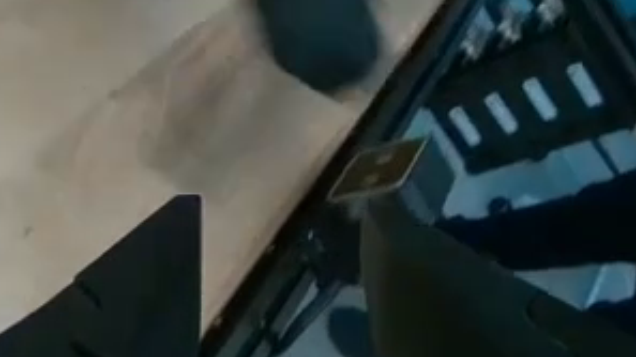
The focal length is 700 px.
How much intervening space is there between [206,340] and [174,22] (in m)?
0.143

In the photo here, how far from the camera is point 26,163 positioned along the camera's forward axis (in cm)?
24.2

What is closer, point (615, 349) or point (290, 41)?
point (615, 349)

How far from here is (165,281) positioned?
0.076m

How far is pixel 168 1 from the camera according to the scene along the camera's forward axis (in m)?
0.315

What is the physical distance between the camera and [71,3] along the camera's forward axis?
10.78 inches

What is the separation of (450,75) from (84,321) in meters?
0.698

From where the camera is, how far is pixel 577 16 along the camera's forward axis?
2.154 ft

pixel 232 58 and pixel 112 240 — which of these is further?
pixel 232 58

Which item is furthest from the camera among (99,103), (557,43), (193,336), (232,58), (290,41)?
(557,43)

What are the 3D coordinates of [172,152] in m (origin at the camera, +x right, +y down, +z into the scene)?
(-0.063, -0.011, 0.295)

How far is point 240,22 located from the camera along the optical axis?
0.350m

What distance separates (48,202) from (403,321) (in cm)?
18.9

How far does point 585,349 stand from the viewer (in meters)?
0.068

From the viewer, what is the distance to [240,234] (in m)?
0.312

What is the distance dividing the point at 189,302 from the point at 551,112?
2.225 feet

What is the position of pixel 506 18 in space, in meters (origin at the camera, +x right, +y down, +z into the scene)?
(0.178, -0.156, 0.687)

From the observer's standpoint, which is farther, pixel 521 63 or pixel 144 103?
pixel 521 63

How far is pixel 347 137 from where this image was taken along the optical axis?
390mm

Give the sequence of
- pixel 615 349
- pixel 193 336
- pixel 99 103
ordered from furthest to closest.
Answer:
pixel 99 103
pixel 193 336
pixel 615 349

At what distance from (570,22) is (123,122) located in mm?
506

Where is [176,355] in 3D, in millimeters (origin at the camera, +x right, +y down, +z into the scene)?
(-17, 20, 81)
